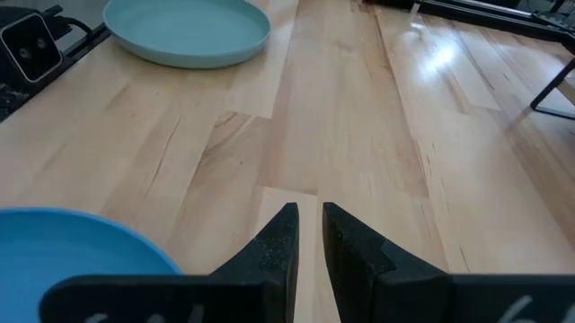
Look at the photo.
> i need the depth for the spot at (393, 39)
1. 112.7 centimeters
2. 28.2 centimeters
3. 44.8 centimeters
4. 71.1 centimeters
3
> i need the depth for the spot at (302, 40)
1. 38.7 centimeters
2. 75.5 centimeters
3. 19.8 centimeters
1
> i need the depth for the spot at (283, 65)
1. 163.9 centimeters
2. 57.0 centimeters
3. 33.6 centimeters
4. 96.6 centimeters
3
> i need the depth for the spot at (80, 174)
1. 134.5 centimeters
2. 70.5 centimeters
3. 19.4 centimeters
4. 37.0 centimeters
3
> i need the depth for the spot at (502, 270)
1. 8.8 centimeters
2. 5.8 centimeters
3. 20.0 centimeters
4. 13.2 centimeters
3
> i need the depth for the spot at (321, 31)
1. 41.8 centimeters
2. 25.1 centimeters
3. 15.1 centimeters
1
